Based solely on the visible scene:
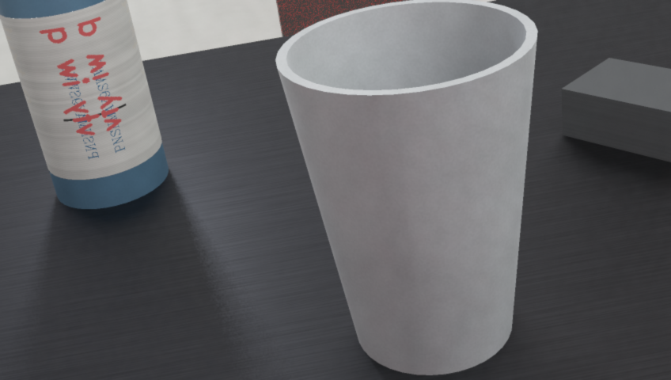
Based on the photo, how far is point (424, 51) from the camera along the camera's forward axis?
0.295 m

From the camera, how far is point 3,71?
2.565 metres

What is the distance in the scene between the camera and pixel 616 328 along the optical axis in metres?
0.293

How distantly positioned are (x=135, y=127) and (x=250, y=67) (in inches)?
5.83

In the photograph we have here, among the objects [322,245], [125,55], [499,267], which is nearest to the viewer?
[499,267]

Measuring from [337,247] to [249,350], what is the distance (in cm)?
5.7

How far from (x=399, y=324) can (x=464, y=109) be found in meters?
0.075

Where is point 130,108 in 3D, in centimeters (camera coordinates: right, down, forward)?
(-8.8, -3.5, 40.1)

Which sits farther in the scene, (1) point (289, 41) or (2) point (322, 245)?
(2) point (322, 245)

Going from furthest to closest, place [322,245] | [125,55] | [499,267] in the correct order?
[125,55] > [322,245] > [499,267]

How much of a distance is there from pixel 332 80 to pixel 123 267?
13.0 centimetres

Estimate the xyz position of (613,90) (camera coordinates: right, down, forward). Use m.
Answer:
(0.118, -0.042, 0.395)

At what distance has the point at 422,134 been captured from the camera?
9.28 inches

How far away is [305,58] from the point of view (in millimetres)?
278

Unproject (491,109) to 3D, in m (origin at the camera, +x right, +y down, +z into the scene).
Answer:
(0.040, -0.021, 0.239)

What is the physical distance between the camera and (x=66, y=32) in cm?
37.4

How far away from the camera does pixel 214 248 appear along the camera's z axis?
36.9cm

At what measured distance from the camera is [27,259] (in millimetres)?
382

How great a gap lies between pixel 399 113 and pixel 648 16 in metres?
0.346

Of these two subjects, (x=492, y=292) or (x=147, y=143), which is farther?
(x=147, y=143)

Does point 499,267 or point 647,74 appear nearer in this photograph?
point 499,267

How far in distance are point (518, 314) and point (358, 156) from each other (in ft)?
0.317

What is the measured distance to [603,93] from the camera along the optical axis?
394 millimetres
